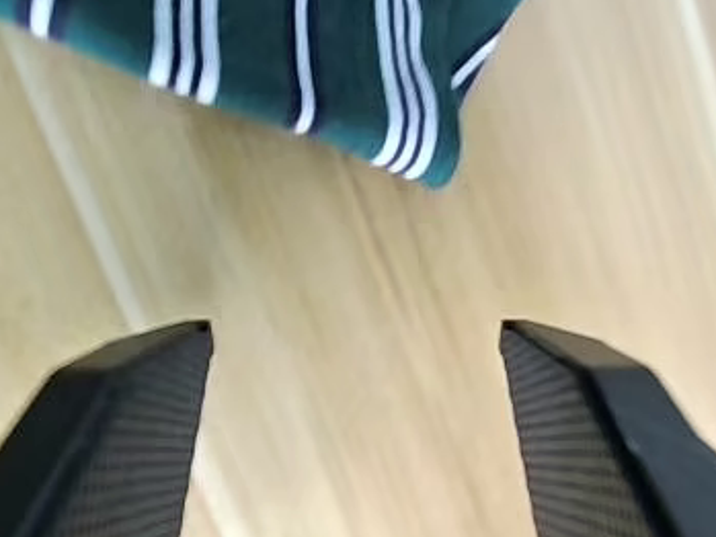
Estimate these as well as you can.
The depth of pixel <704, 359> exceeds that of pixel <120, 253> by 9.4 cm.
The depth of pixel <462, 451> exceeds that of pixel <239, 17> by 2.8 cm.
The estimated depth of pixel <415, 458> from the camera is 13.8 cm.
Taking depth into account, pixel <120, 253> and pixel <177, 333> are 2.4 cm apart.
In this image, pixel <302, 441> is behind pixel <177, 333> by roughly 2.9 cm.
